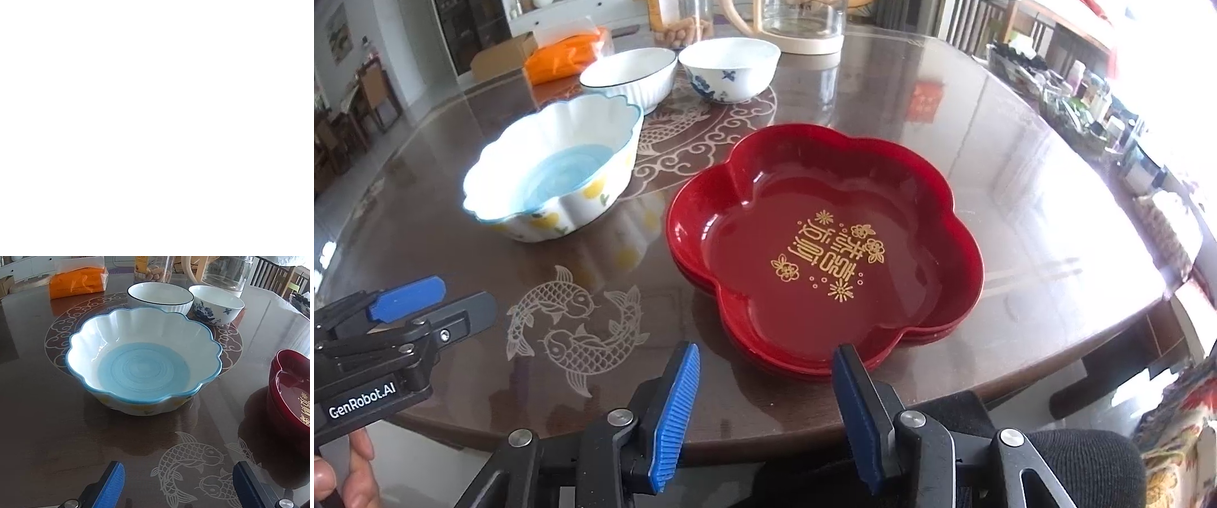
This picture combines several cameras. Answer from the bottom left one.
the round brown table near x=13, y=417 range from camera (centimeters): 19.5
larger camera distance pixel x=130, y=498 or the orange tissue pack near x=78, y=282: orange tissue pack near x=78, y=282
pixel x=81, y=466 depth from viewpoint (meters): 0.167
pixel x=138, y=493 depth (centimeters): 15.4
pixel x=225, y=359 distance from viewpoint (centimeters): 29.8
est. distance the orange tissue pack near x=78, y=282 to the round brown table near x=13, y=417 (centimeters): 36.3
